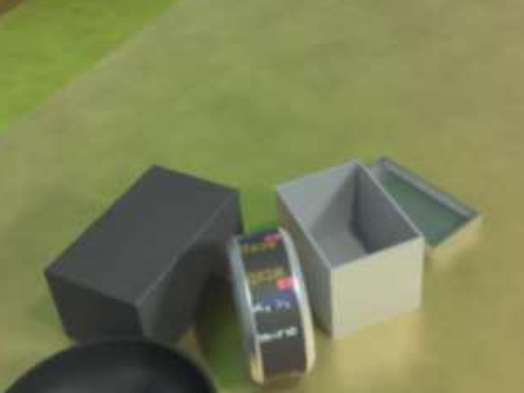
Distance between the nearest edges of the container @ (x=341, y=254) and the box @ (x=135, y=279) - 2.3 centimetres
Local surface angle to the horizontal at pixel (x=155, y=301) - 89°
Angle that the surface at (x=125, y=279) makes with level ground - 0°
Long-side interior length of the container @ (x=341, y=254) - 8.2 centimetres
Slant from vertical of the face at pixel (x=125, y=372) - 35°
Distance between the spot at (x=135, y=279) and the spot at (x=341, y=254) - 15.2 centimetres
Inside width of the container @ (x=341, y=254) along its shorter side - 5.8 centimetres
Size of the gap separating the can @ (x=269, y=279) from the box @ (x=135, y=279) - 1.9 centimetres
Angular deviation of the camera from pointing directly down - 50°
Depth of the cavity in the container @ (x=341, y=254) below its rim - 5.9 centimetres
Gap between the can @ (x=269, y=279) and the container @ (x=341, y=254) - 1.2 centimetres
